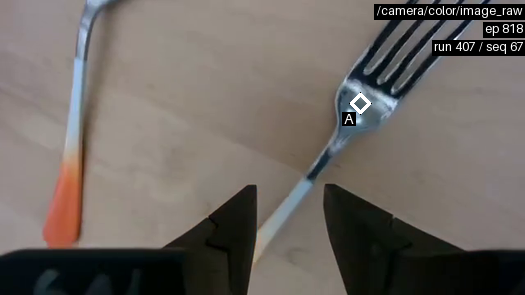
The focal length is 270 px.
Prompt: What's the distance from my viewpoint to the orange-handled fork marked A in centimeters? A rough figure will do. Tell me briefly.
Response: 12 cm from the camera.

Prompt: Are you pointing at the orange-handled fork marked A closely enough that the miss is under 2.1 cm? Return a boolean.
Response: false

